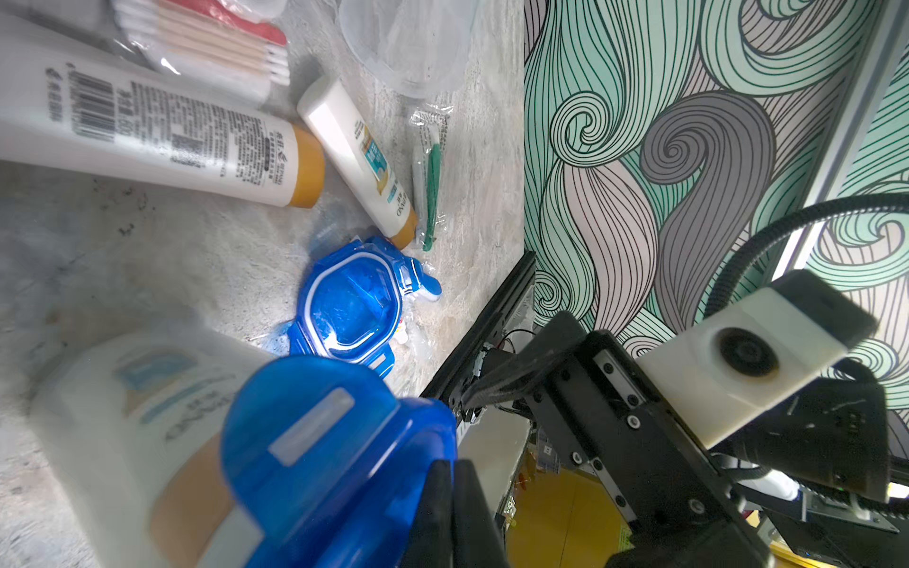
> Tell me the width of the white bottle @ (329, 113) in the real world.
3.1 centimetres
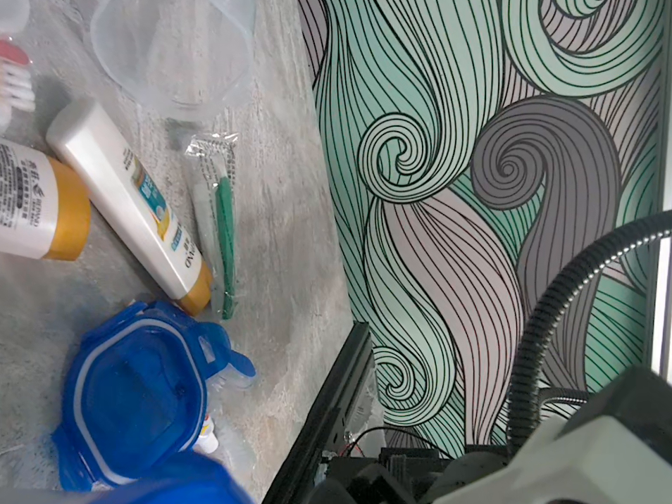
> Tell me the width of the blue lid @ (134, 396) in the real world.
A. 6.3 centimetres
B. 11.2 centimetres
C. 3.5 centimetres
B.
